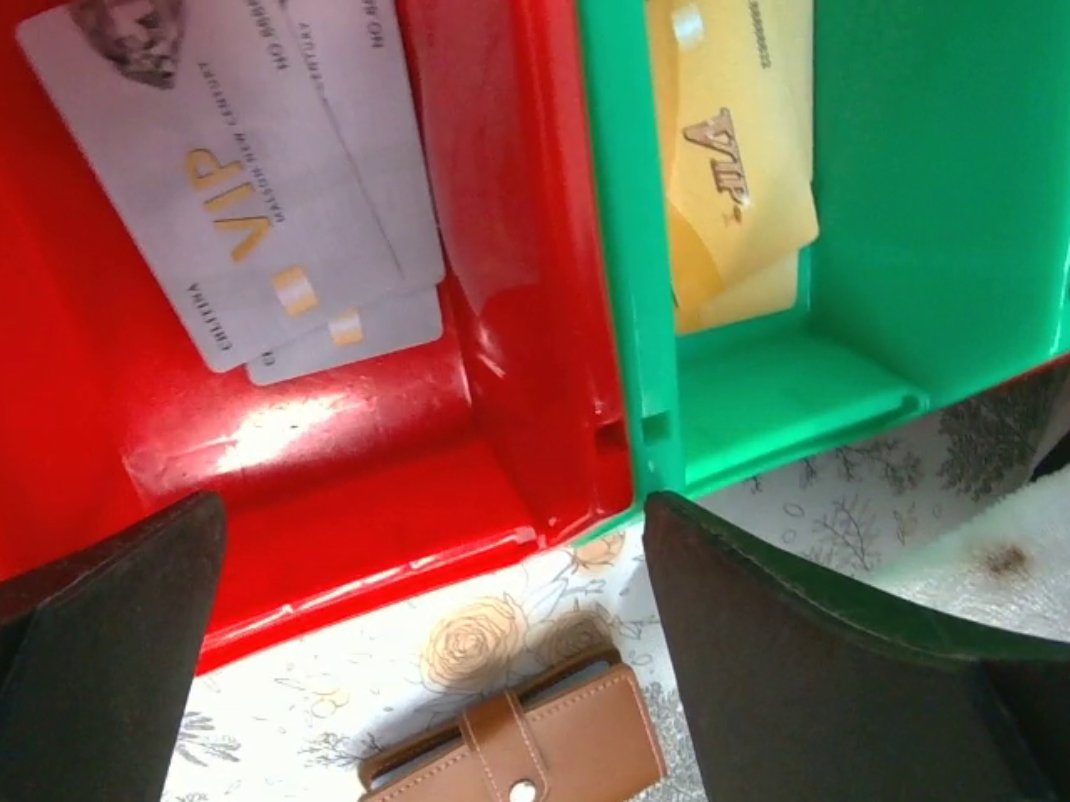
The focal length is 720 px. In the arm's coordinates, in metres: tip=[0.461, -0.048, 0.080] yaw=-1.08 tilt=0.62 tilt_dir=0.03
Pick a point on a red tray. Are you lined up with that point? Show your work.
Red tray: at (410, 466)
Where the gripper would land if lowered vertically: (372, 407)
Gap right in the picture ≈ 0.011 m
Gap up in the picture ≈ -0.018 m
Picture right, in the arm's axes = (cos(yaw), sin(yaw)) = (cos(-1.08), sin(-1.08)) = (0.471, -0.882)
Picture up, in the arm's axes = (-sin(yaw), cos(yaw)) = (0.882, 0.471)
Move = gap right × picture right + gap up × picture up = 0.011 × (0.471, -0.882) + (-0.018) × (0.882, 0.471) = (-0.011, -0.018) m
New position = tip + move = (0.461, -0.048) + (-0.011, -0.018) = (0.450, -0.066) m
Length of the move = √((-0.011)² + (-0.018)²) = 0.021 m
Lined up (within 0.02 m)? 0.021 ≥ 0.02, so no
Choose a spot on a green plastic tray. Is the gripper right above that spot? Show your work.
Green plastic tray: at (967, 87)
Where the gripper would land if lowered vertically: (372, 407)
Gap right in the picture ≈ 0.145 m
Gap up in the picture ≈ 0.086 m
Picture right, in the arm's axes = (cos(yaw), sin(yaw)) = (cos(-1.08), sin(-1.08)) = (0.471, -0.882)
Picture up, in the arm's axes = (-sin(yaw), cos(yaw)) = (0.882, 0.471)
Move = gap right × picture right + gap up × picture up = 0.145 × (0.471, -0.882) + 0.086 × (0.882, 0.471) = (0.144, -0.087) m
New position = tip + move = (0.461, -0.048) + (0.144, -0.087) = (0.605, -0.135) m
Length of the move = √(0.144² + (-0.087)²) = 0.168 m
Lined up (within 0.02 m)? 0.168 ≥ 0.02, so no
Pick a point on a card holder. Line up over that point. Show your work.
Card holder: at (554, 742)
Where the gripper would land if lowered vertically: (372, 407)
Gap right in the picture ≈ 0.057 m
Gap up in the picture ≈ -0.121 m
Picture right, in the arm's axes = (cos(yaw), sin(yaw)) = (cos(-1.08), sin(-1.08)) = (0.471, -0.882)
Picture up, in the arm's axes = (-sin(yaw), cos(yaw)) = (0.882, 0.471)
Move = gap right × picture right + gap up × picture up = 0.057 × (0.471, -0.882) + (-0.121) × (0.882, 0.471) = (-0.080, -0.107) m
New position = tip + move = (0.461, -0.048) + (-0.080, -0.107) = (0.381, -0.155) m
Length of the move = √((-0.080)² + (-0.107)²) = 0.134 m
Lined up to begin with (within 0.02 m)? 0.134 ≥ 0.02, so no
